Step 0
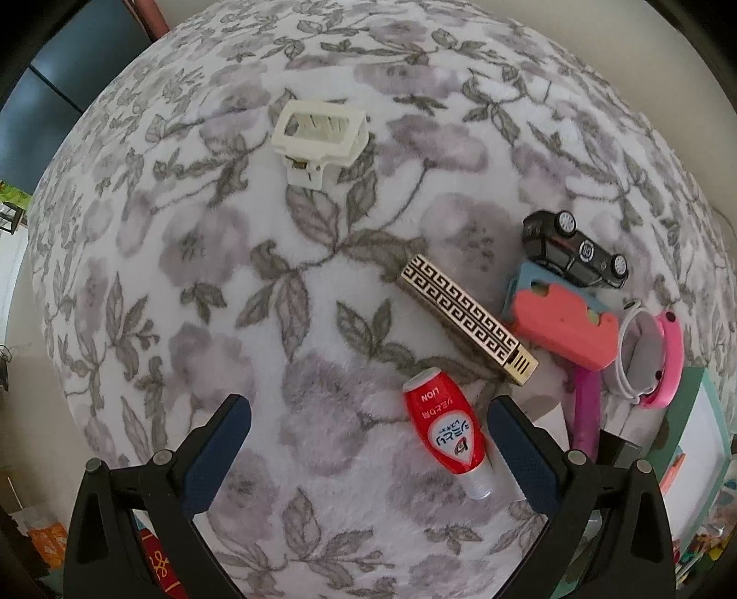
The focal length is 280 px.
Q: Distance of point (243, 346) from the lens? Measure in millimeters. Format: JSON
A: {"answer_mm": 144}
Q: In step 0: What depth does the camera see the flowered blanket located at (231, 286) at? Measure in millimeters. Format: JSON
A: {"answer_mm": 148}
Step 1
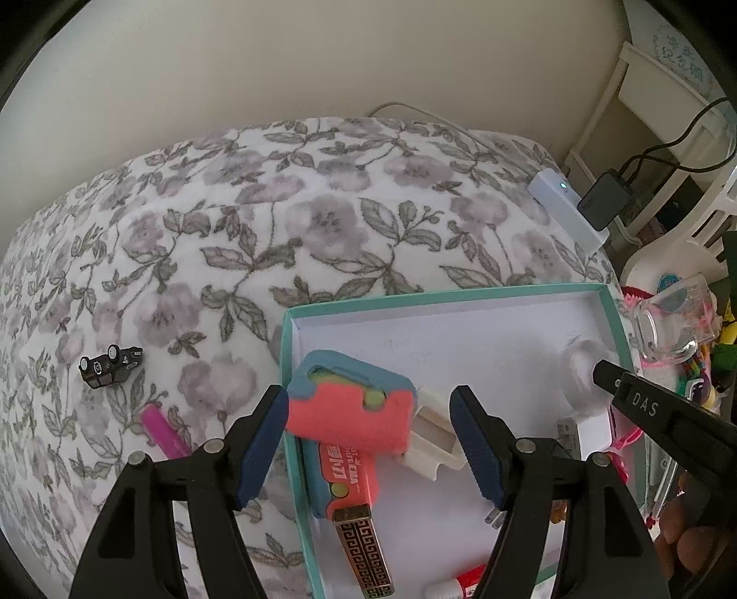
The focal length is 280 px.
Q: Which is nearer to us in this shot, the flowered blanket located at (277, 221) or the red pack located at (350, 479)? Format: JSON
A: {"answer": "red pack"}
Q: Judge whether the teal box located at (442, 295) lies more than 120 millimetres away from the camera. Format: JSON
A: {"answer": true}
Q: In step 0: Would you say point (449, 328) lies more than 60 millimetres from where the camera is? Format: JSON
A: {"answer": true}
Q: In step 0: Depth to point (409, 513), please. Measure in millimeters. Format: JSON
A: {"answer_mm": 131}
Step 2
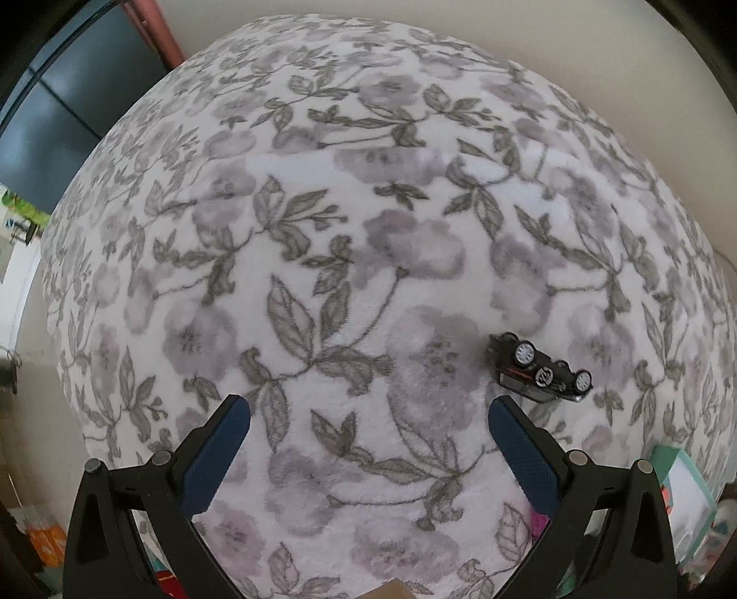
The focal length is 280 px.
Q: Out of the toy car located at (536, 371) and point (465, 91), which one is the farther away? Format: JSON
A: {"answer": "point (465, 91)"}
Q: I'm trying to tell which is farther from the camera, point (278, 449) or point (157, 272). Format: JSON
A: {"answer": "point (157, 272)"}
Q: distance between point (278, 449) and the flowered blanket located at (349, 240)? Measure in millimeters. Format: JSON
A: {"answer_mm": 143}
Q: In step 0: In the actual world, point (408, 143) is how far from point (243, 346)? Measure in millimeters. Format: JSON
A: {"answer_mm": 156}
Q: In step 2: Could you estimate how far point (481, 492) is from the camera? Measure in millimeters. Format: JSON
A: {"answer_mm": 143}
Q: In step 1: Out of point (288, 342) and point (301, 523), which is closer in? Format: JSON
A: {"answer": "point (301, 523)"}
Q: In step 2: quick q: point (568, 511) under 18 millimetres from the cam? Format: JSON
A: {"answer": false}
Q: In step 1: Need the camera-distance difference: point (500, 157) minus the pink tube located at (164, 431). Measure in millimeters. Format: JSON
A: {"answer_mm": 153}
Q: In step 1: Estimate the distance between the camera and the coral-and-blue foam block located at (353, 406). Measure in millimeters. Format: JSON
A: {"answer_mm": 146}
